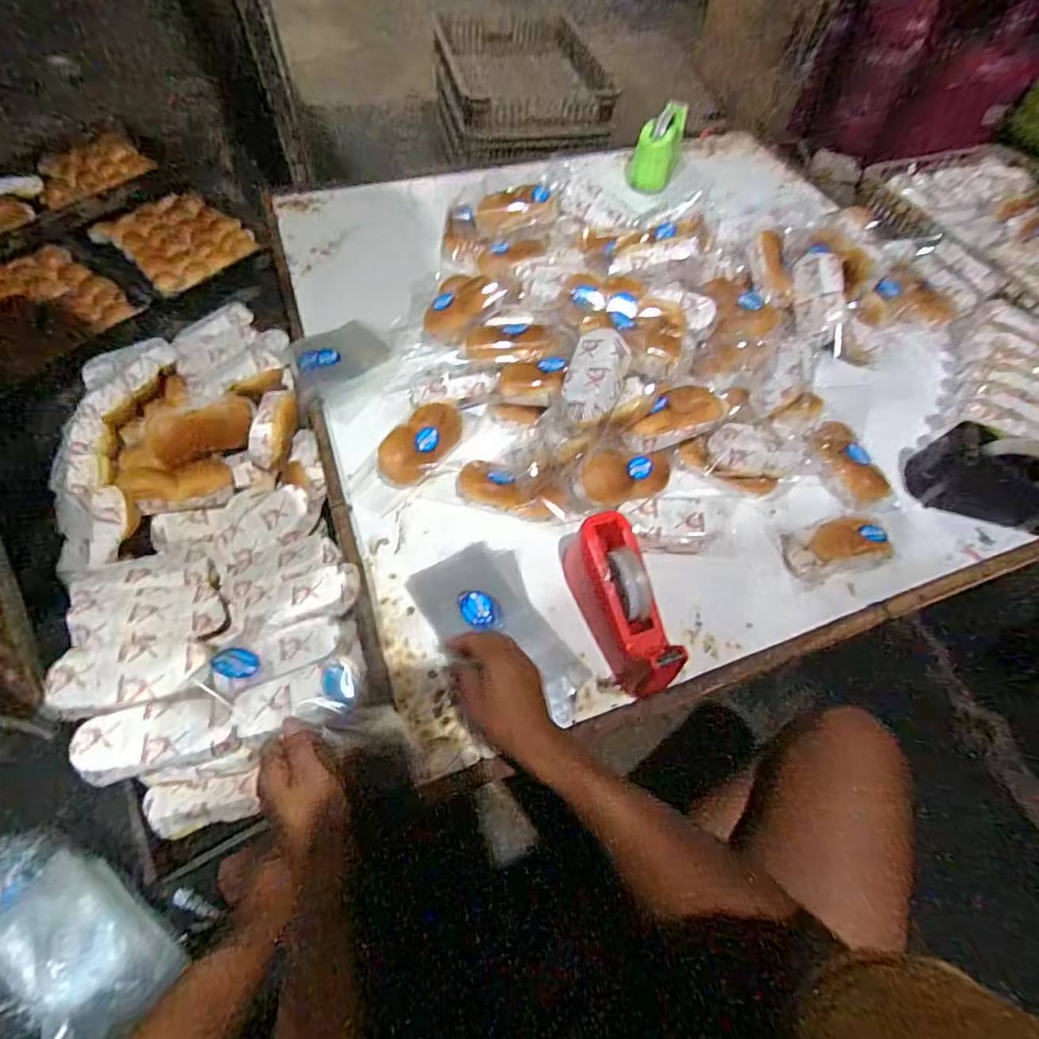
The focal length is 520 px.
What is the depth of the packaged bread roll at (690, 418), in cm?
72.8
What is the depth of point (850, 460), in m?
0.75
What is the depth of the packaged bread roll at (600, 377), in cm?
63.4
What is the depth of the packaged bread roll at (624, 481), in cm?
69.0
